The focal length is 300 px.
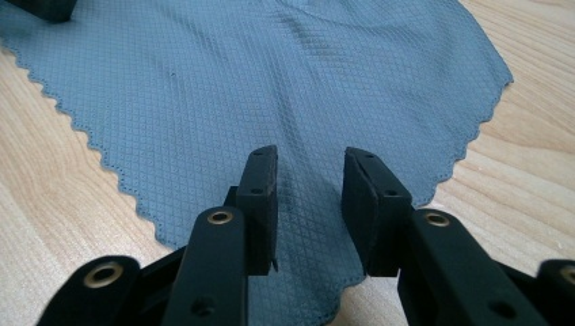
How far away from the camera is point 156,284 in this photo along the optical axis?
0.200 ft

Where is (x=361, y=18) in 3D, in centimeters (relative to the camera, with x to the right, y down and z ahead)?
(4.2, -8.1, 16.5)

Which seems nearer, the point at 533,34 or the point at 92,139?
the point at 92,139

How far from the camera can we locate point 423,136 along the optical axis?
0.416 ft

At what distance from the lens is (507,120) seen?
0.433ft

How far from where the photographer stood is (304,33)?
0.510ft

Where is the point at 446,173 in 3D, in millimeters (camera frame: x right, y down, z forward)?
(64, 4, 118)

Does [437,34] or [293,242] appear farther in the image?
[437,34]

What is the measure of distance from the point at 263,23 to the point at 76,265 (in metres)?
0.140

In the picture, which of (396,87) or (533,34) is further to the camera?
(533,34)

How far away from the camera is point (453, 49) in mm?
154

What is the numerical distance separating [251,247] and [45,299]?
0.247 ft

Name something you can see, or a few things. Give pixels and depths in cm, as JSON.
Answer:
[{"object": "diamond-weave cloth", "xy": [271, 87], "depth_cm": 13.8}]

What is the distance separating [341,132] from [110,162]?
96mm

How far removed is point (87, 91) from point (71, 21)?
2.44 inches

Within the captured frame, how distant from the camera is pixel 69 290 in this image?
0.052 meters

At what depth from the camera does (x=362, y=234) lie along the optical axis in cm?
7.8

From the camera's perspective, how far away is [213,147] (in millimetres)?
110
